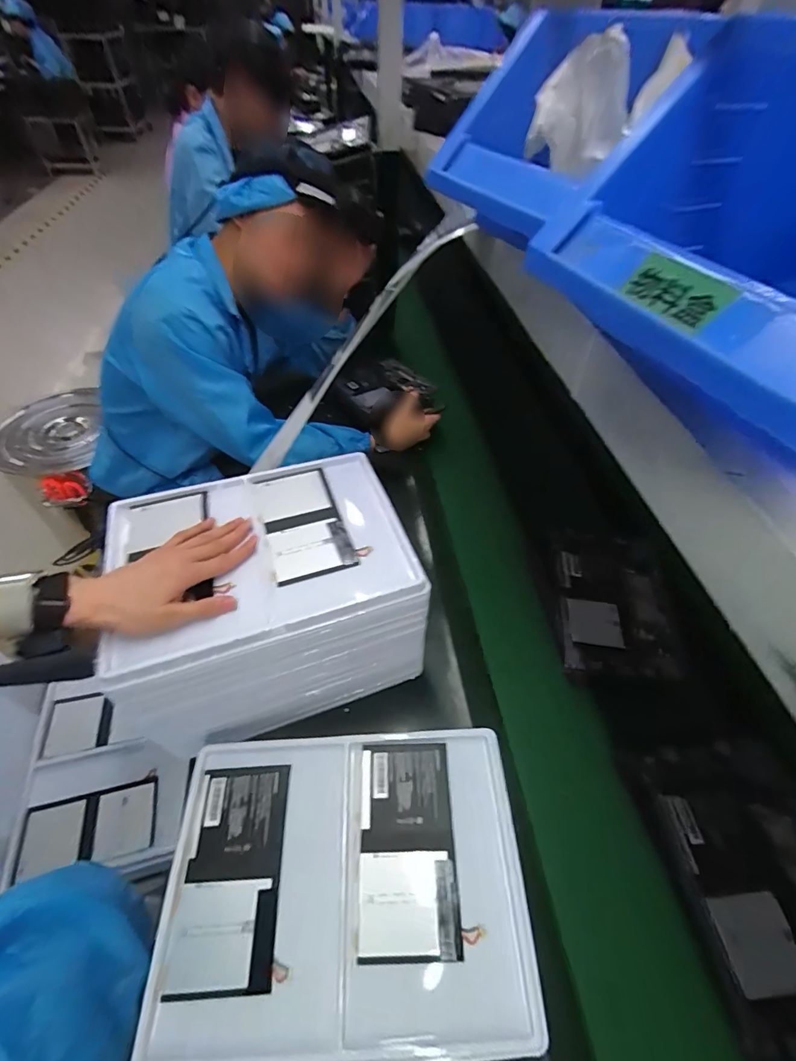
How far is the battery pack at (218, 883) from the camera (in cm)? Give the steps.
Edge pixels: (234, 768), (216, 998)
Real size ≈ 22.0 cm
Size in the image = sqrt((234 - 216)^2 + (998 - 768)^2) = 231 px
Focal length ≈ 460 px
Distance = focal length * real size / size in the image = 460 * 22.0 / 231 = 43.8 cm
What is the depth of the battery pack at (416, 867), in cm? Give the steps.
Edge pixels: (408, 743), (408, 963)
Real size ≈ 21.5 cm
Size in the image = 963 - 743 = 220 px
Distance = focal length * real size / size in the image = 460 * 21.5 / 220 = 45.0 cm
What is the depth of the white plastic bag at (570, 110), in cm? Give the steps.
Edge pixels: (610, 26), (574, 177)
Real size ≈ 13.0 cm
Size in the image = sqrt((610 - 574)^2 + (177 - 26)^2) = 155 px
Distance = focal length * real size / size in the image = 460 * 13.0 / 155 = 38.6 cm
